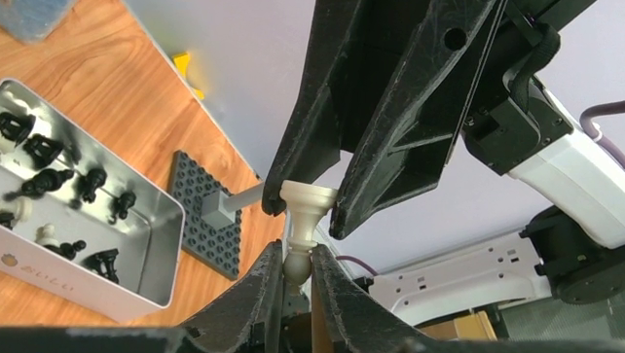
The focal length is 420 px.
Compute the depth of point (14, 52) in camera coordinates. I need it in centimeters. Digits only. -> 37.4
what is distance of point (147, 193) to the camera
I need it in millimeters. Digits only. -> 403
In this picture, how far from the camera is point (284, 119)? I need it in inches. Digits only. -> 29.2
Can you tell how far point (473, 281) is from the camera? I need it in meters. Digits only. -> 0.471
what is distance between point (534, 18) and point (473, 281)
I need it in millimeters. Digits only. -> 309
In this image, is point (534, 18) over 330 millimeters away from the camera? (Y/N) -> N
